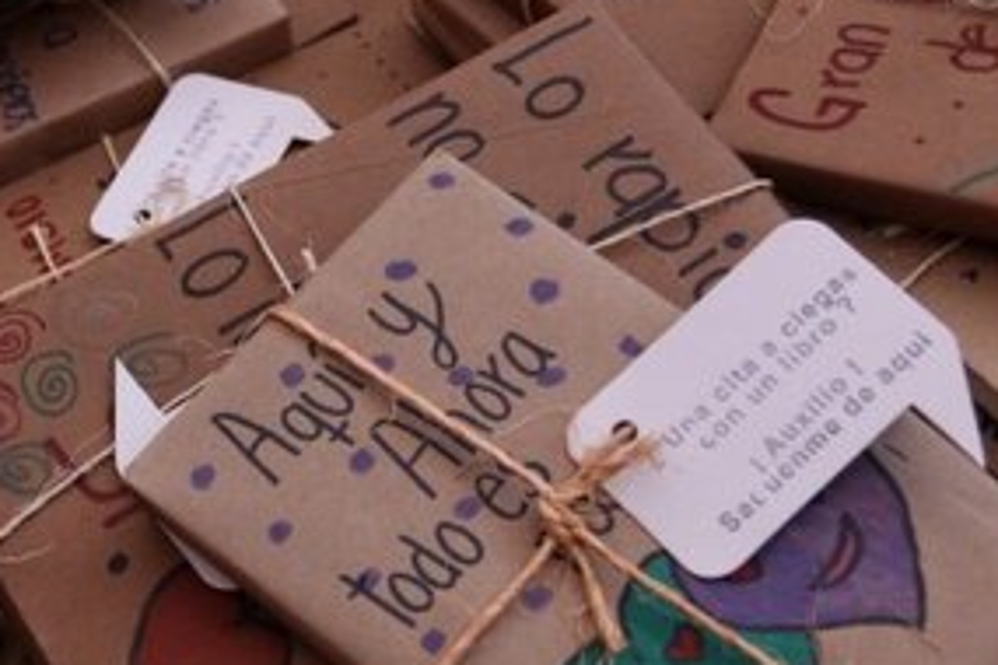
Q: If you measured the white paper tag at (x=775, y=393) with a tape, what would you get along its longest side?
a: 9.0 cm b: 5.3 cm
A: a
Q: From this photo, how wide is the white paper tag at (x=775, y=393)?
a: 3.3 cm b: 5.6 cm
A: b
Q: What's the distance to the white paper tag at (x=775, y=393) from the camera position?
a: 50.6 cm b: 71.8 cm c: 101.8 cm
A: b
